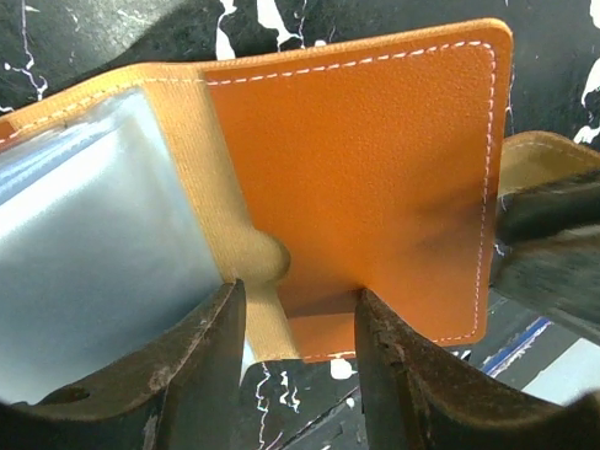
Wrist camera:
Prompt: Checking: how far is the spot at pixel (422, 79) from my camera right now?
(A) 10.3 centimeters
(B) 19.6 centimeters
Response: (A) 10.3 centimeters

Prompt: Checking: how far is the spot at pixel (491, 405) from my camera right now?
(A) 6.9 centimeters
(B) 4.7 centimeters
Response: (A) 6.9 centimeters

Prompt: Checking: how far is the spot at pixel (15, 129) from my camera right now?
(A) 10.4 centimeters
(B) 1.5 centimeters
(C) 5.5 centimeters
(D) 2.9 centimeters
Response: (A) 10.4 centimeters

